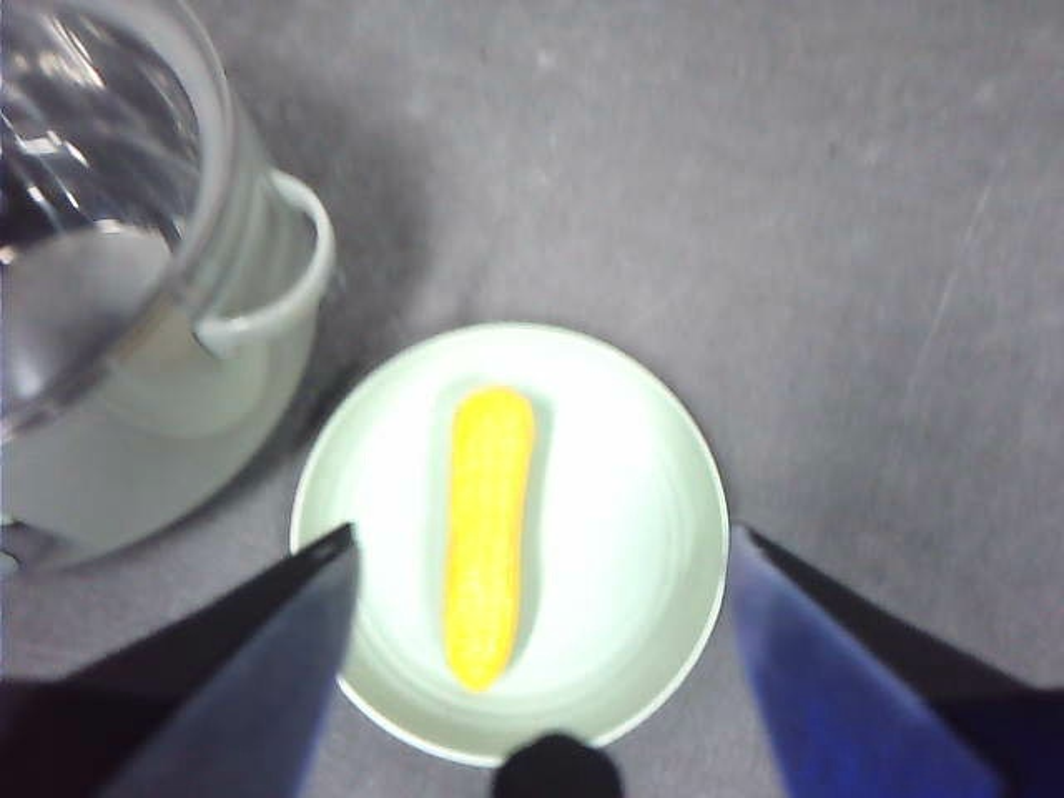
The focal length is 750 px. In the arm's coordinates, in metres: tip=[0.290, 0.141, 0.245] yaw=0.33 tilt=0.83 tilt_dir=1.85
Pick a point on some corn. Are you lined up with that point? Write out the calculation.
Corn: at (484, 532)
Spot straight below the gripper: (509, 678)
Error right in the image ≈ -0.014 m
Error up in the image ≈ 0.055 m
Image right, in the arm's axes = (cos(yaw), sin(yaw)) = (cos(0.33), sin(0.33)) = (0.946, 0.324)
Image up, in the arm's axes = (-sin(yaw), cos(yaw)) = (-0.324, 0.946)
Move = error right × image right + error up × image up = -0.014 × (0.946, 0.324) + 0.055 × (-0.324, 0.946) = (-0.031, 0.047) m
Target = tip + move = (0.290, 0.141) + (-0.031, 0.047) = (0.259, 0.188) m
Distance to move = √((-0.031)² + 0.047²) = 0.056 m
Lined up (within 0.02 m)? 0.056 ≥ 0.02, so no
